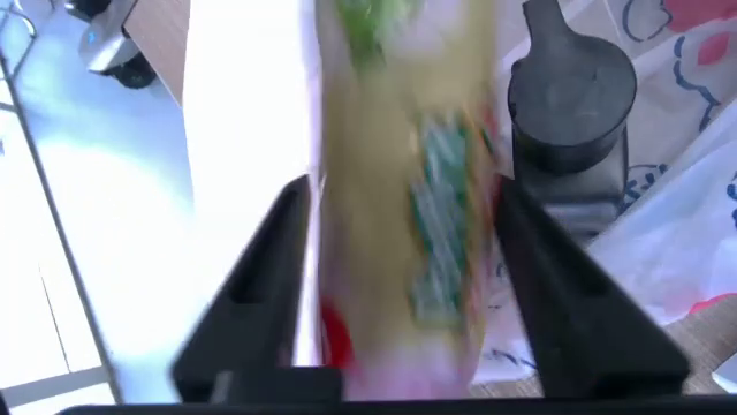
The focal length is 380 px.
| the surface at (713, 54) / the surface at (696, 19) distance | 22 millimetres |
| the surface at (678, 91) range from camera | 176 millimetres |
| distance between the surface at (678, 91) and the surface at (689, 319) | 105 millimetres |
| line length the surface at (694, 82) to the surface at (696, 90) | 5 millimetres |
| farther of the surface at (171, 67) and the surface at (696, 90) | the surface at (171, 67) |
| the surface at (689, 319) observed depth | 169 millimetres |
